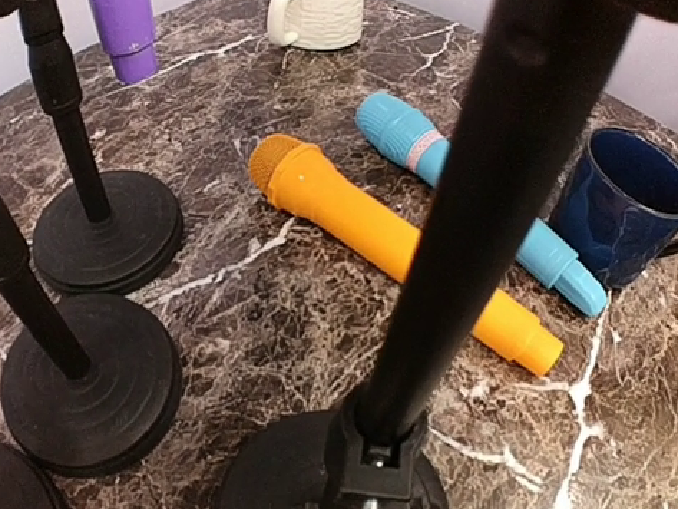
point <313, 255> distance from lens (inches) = 12.6
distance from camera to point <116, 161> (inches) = 14.4
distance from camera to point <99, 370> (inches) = 9.2
